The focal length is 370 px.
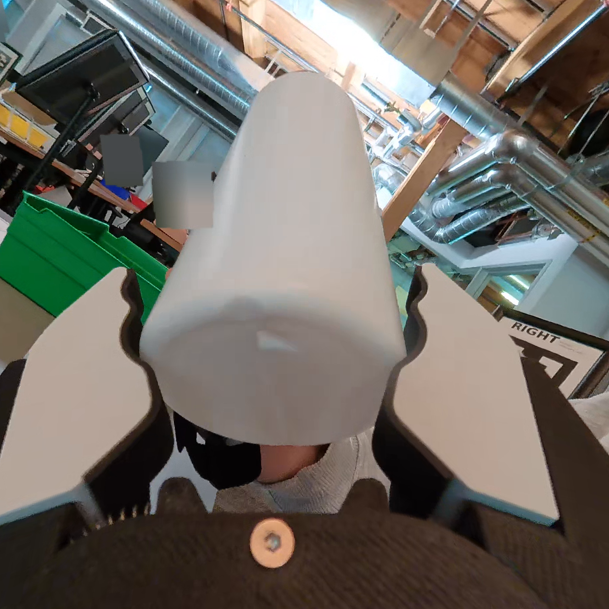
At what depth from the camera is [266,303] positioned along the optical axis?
87 millimetres

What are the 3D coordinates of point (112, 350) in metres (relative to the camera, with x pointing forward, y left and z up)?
(0.085, 0.046, -0.011)

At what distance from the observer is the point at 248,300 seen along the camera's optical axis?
8.7 centimetres

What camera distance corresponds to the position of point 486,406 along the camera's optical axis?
0.077 meters

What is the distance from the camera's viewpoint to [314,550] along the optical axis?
0.166 feet

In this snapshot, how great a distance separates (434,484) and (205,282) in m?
0.065

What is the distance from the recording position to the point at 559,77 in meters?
2.886

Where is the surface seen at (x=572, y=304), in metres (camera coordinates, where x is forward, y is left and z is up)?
(3.008, -2.043, 0.006)

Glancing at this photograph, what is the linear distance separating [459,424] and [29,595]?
0.071 m

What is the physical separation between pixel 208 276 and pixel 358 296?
38mm

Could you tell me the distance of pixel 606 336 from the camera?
295.3 cm

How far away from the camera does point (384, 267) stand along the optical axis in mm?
114

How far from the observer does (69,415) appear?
70 millimetres

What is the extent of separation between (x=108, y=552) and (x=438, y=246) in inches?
192.64

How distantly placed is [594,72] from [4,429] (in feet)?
12.350

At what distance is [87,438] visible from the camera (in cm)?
6.6

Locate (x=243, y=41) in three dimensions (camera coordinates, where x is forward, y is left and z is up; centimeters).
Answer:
(477.6, 82.8, 353.0)
